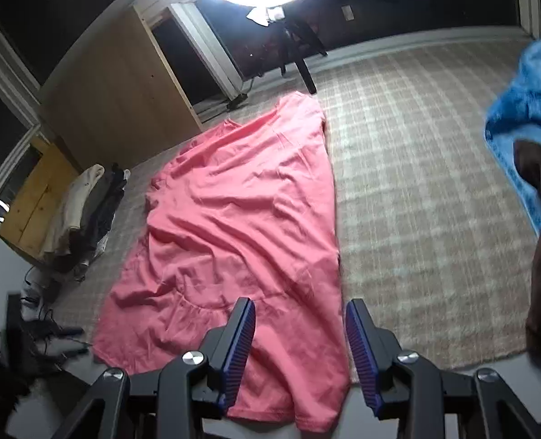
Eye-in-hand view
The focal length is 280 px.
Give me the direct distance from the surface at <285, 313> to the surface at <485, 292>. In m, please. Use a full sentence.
The vector from the surface at <285, 313> to the surface at <485, 292> has a length of 0.246 meters.
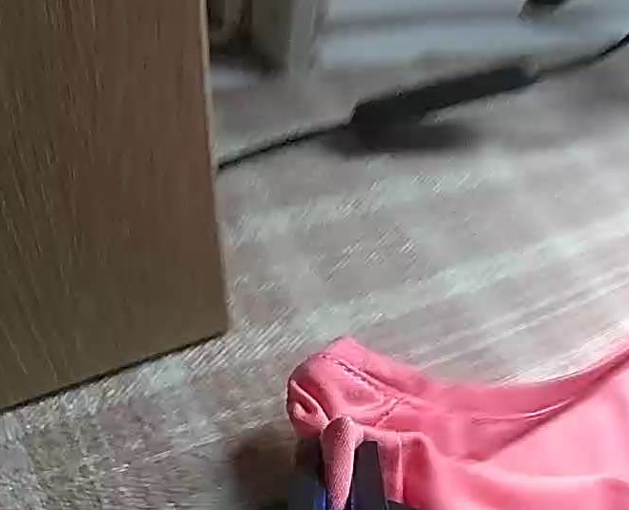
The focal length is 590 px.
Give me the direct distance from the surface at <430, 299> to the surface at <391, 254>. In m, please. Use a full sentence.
The vector from the surface at <430, 299> to the surface at <391, 254> has a length of 0.021 meters.
